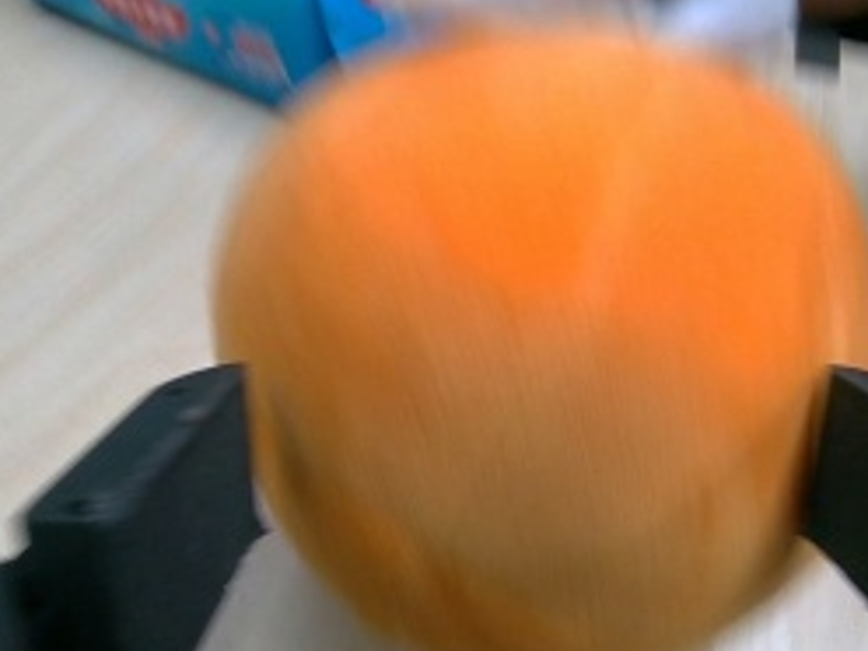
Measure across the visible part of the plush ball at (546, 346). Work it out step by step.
Real span ≈ 7.8 cm
Endpoints: (232, 212), (808, 458)
Span in the image = √((808 − 232)² + (458 − 212)²) = 626 px
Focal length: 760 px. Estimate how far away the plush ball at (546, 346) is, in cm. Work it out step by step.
Depth = focal length × real span / span in the image = 760 × 7.8 / 626 = 9.5 cm
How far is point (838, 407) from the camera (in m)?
0.092
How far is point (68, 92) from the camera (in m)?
0.307
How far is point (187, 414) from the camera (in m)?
0.079
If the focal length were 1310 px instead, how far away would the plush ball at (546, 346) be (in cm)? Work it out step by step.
Depth = focal length × real span / span in the image = 1310 × 7.8 / 626 = 16.3 cm
